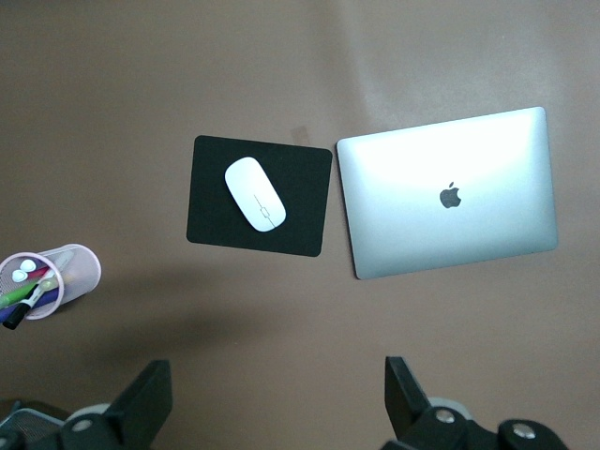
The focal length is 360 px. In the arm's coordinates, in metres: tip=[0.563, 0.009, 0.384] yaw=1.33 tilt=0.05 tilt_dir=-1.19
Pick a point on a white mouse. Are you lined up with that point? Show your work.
White mouse: pixel (257, 199)
Going straight down, the gripper lands at: (306, 240)
Error right in the picture: about -0.069 m
Error up in the picture: about 0.064 m
Picture right, in the arm's axes = (cos(yaw), sin(yaw)) = (cos(1.33), sin(1.33)) = (0.238, 0.971)
Picture up, in the arm's axes = (-sin(yaw), cos(yaw)) = (-0.971, 0.238)
Move = error right * picture right + error up * picture up = -0.069 * (0.238, 0.971) + 0.064 * (-0.971, 0.238) = (-0.079, -0.052) m
New position = tip + move = (0.563, 0.009) + (-0.079, -0.052) = (0.484, -0.043) m
Distance to move = sqrt((-0.079)^2 + (-0.052)^2) = 0.095 m
Lined up (within 0.02 m)? 0.095 >= 0.02, so no
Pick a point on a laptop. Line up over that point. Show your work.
Laptop: pixel (455, 192)
Going straight down, the gripper lands at: (306, 240)
Error right in the picture: about 0.218 m
Error up in the picture: about 0.068 m
Picture right, in the arm's axes = (cos(yaw), sin(yaw)) = (cos(1.33), sin(1.33)) = (0.238, 0.971)
Picture up, in the arm's axes = (-sin(yaw), cos(yaw)) = (-0.971, 0.238)
Move = error right * picture right + error up * picture up = 0.218 * (0.238, 0.971) + 0.068 * (-0.971, 0.238) = (-0.014, 0.228) m
New position = tip + move = (0.563, 0.009) + (-0.014, 0.228) = (0.549, 0.237) m
Distance to move = sqrt((-0.014)^2 + 0.228^2) = 0.228 m
Lined up before the move (within 0.02 m)? 0.228 >= 0.02, so no
